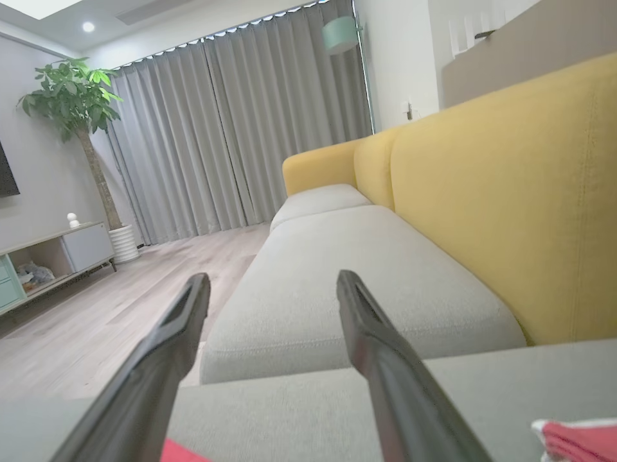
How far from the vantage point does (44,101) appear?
2513 millimetres

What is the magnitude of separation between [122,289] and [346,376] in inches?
88.98

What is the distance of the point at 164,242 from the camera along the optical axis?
369.6 cm

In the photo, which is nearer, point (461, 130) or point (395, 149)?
point (461, 130)

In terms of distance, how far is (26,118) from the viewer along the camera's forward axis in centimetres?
243.2

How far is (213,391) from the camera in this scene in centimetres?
37.5

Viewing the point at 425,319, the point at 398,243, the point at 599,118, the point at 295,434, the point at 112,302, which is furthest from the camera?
the point at 112,302

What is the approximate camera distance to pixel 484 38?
3.870 feet

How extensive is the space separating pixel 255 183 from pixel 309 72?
123.7 cm

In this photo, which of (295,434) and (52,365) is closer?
(295,434)

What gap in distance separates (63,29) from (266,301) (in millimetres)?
3650

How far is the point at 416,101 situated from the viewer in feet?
6.353

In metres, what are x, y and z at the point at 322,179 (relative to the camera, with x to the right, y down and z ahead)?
(0.113, -0.425, 2.712)

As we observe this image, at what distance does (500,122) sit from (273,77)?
3152 mm

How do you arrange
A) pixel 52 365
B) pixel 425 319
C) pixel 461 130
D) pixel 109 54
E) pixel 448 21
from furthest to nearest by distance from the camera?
pixel 109 54 → pixel 448 21 → pixel 52 365 → pixel 461 130 → pixel 425 319

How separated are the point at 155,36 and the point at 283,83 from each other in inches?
55.21

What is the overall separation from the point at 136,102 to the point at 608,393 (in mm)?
4092

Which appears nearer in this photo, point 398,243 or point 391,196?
point 398,243

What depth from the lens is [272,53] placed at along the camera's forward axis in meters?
3.300

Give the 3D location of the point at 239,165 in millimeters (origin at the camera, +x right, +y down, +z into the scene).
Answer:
(-770, -729, 3524)

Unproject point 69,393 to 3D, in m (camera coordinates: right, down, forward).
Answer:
(-0.879, 0.597, 1.015)

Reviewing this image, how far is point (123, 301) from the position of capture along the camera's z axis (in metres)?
1.872

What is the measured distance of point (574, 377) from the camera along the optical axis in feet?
1.066
